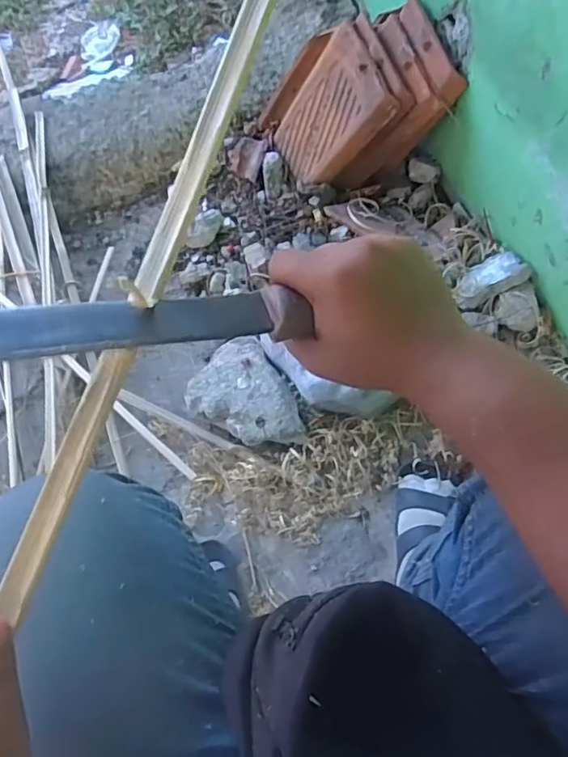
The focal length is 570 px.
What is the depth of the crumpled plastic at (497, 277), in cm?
88.9
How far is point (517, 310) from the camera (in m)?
0.848
